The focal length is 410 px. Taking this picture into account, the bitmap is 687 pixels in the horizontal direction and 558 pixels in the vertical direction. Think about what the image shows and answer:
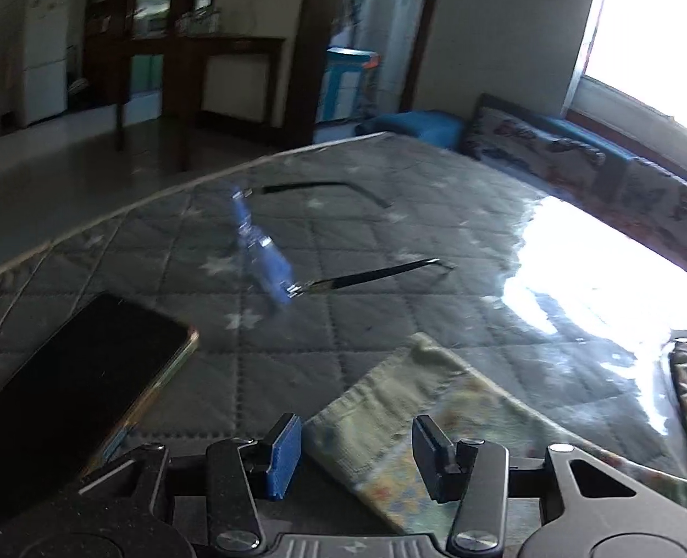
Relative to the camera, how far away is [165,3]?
9.755 ft

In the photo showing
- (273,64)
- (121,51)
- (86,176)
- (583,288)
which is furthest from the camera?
(121,51)

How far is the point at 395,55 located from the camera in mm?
3528

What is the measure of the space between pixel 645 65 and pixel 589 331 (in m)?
2.745

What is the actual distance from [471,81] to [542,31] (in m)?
0.474

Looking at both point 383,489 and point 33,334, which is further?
point 33,334

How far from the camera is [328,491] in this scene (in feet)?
0.495

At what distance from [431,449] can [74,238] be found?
1.005 ft

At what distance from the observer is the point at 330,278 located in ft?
0.916

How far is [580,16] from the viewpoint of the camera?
4.668 ft

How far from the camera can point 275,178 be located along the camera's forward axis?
415 mm

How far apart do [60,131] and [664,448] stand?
408.0cm

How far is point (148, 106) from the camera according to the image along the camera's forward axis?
10.768ft

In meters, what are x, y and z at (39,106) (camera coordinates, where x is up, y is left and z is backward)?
(1.782, 2.952, -2.910)

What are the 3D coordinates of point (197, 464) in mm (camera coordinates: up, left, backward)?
(-43, 35, -85)

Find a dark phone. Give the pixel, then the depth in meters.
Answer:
(64, 395), 0.151 meters

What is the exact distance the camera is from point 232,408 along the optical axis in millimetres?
179

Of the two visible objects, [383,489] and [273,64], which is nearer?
[383,489]
